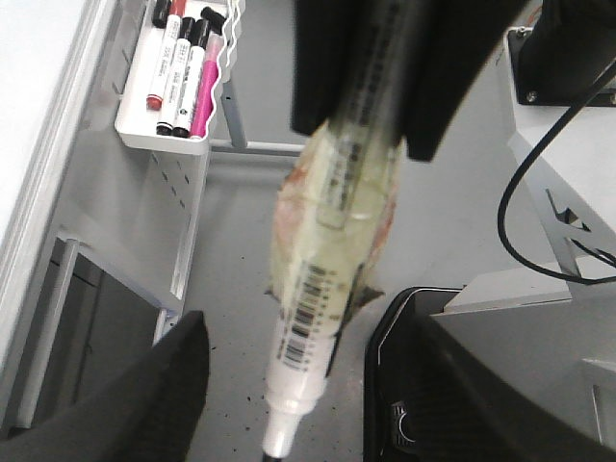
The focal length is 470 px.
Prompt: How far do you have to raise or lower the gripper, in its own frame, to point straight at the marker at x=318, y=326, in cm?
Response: up 1.6

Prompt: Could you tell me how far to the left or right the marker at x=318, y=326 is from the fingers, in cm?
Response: right 0.2

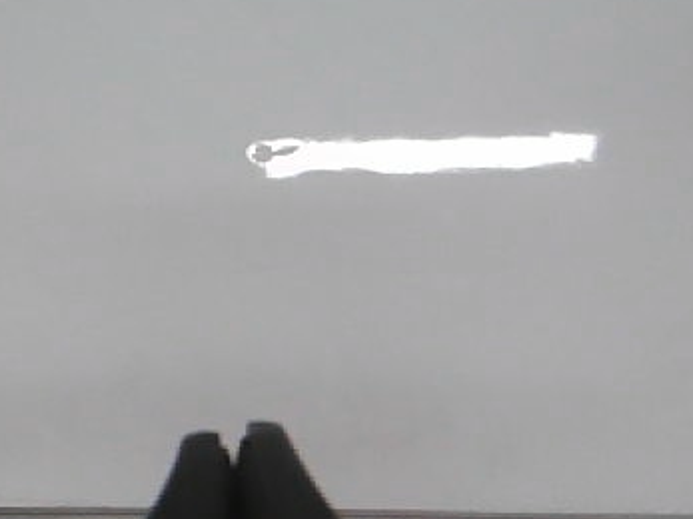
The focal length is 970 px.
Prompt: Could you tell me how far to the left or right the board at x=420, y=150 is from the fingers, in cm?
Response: right 6.6

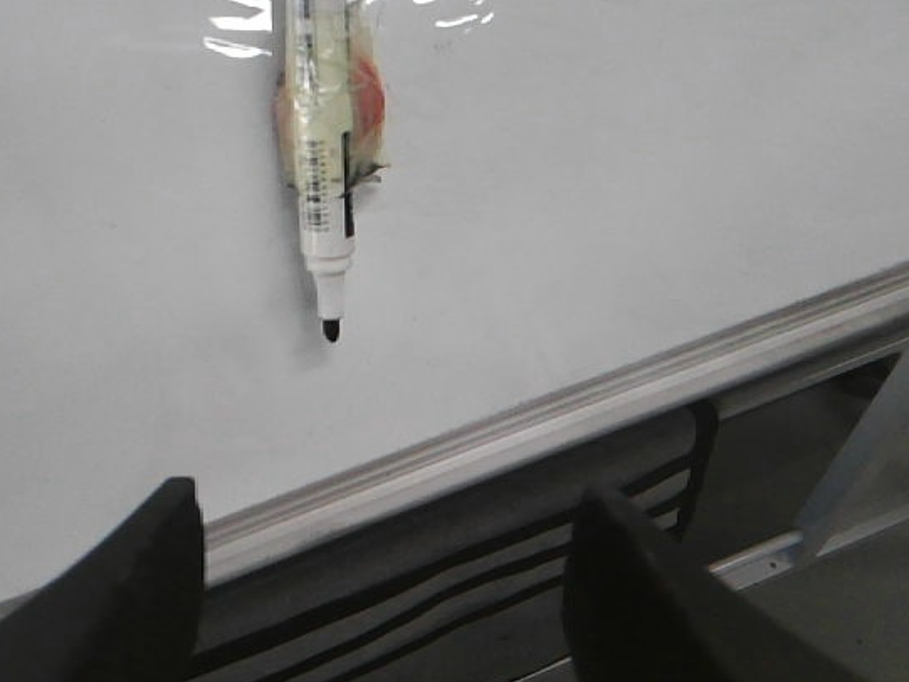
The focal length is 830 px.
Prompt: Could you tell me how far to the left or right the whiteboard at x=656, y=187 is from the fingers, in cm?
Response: right 8.7

